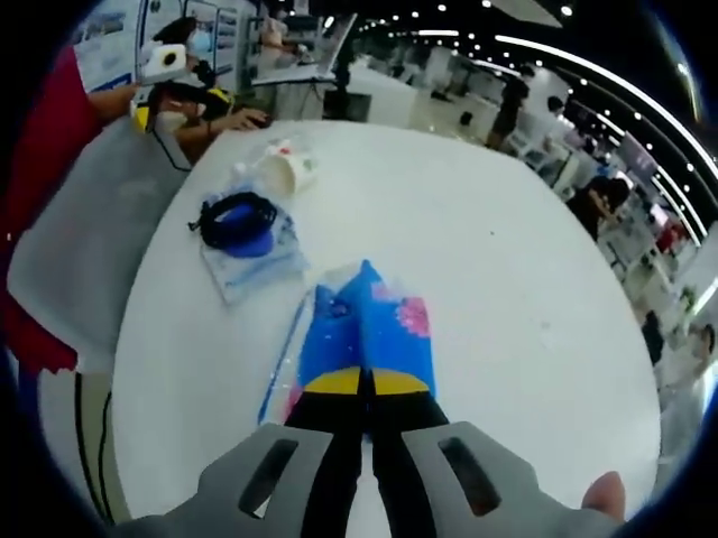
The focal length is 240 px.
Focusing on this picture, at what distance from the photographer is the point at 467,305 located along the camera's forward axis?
0.29 m

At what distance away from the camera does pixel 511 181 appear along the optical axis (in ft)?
2.06

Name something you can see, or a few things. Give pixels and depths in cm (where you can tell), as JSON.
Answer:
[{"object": "bagged cable", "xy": [241, 224]}, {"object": "white round table", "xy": [482, 280], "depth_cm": 32.1}, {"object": "blue printed packet", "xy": [370, 331], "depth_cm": 14.3}]

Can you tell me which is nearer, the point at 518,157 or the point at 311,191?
the point at 311,191

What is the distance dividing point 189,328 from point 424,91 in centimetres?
551.0

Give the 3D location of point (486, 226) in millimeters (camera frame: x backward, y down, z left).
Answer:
(-415, -73, -236)

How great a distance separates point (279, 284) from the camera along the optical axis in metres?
0.26

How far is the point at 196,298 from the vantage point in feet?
0.74

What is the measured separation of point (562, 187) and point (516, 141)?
100.7 cm

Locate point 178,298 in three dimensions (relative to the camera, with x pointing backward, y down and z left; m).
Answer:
(-0.219, 0.041, 0.221)

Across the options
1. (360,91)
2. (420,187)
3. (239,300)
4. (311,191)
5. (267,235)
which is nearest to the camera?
(239,300)

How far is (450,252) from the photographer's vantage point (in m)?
0.35

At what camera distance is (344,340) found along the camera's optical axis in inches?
5.96

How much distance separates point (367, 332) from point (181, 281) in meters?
0.25

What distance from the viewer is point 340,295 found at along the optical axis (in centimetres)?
17.9

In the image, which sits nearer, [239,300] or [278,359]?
[278,359]

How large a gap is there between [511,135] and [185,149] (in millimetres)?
3252

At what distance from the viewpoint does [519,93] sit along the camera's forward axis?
208.6 cm
